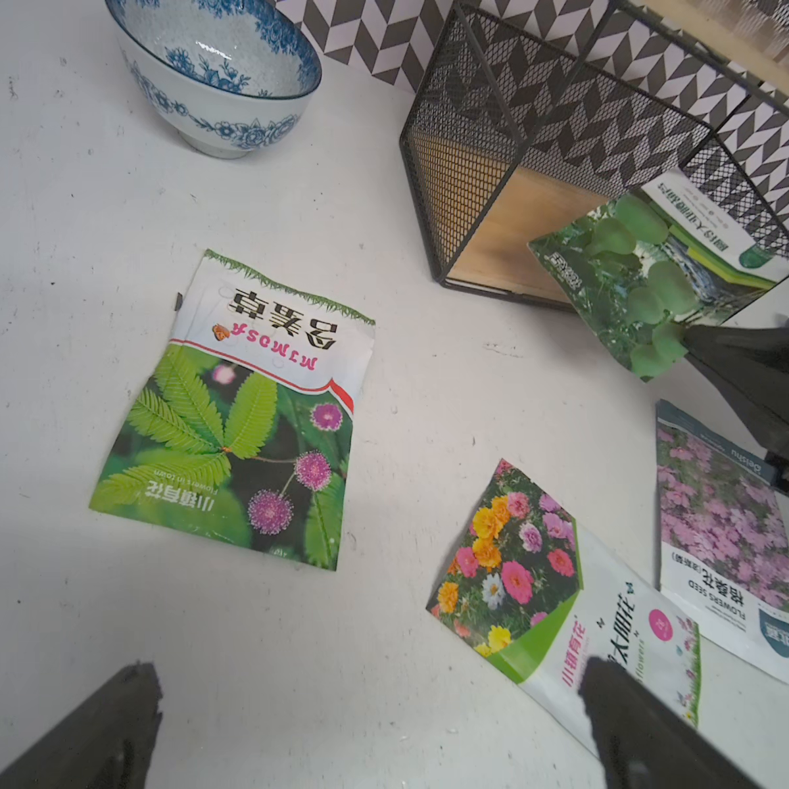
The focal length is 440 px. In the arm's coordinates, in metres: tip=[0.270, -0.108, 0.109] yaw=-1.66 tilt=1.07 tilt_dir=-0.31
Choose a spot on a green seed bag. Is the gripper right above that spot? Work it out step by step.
Green seed bag: pixel (638, 293)
Where the gripper would land: (247, 680)
Error right in the image ≈ 0.223 m
Error up in the image ≈ 0.210 m
Image right, in the arm's axes = (cos(yaw), sin(yaw)) = (cos(-1.66), sin(-1.66)) = (-0.089, -0.996)
Image up, in the arm's axes = (-sin(yaw), cos(yaw)) = (0.996, -0.089)
Move = error right × image right + error up × image up = 0.223 × (-0.089, -0.996) + 0.210 × (0.996, -0.089) = (0.189, -0.241) m
New position = tip + move = (0.270, -0.108) + (0.189, -0.241) = (0.459, -0.349) m
Distance to move = √(0.189² + (-0.241)²) = 0.306 m
Lined up (within 0.02 m)? 0.306 ≥ 0.02, so no
